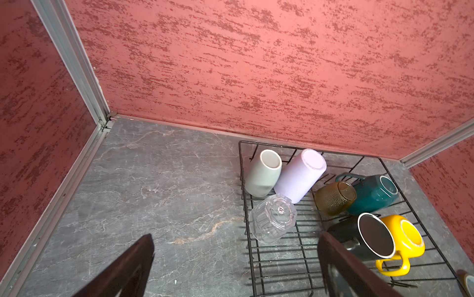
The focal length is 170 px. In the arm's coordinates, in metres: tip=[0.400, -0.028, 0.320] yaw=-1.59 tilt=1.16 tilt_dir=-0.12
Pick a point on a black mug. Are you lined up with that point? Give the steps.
Black mug: pixel (363, 233)
Going straight down, the gripper lands at: (197, 279)
Offset right in the image ≈ 0.310 m
Offset up in the image ≈ 0.064 m
Image right, in the arm's axes = (cos(yaw), sin(yaw)) = (cos(-1.59), sin(-1.59)) = (-0.019, -1.000)
Image up, in the arm's axes = (-sin(yaw), cos(yaw)) = (1.000, -0.019)
Move = offset right * image right + offset up * image up = 0.310 * (-0.019, -1.000) + 0.064 * (1.000, -0.019) = (0.058, -0.311) m
Goal = tip + move = (0.400, -0.028) + (0.058, -0.311) = (0.458, -0.339) m
Distance to move = sqrt(0.058^2 + (-0.311)^2) = 0.316 m
Lined up (within 0.02 m)? 0.316 >= 0.02, so no
